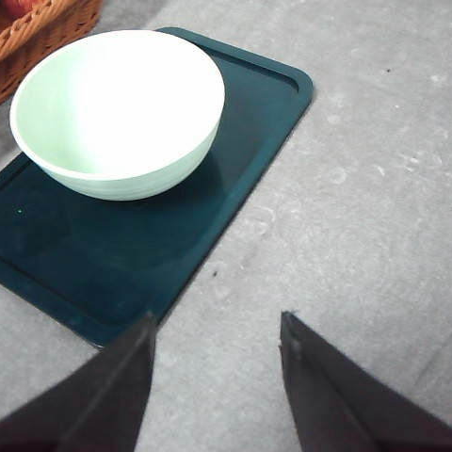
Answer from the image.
In this photo, of the bowl and the dark tray, the one closer to the camera is the dark tray.
In reality, the bowl is 126 mm wide.
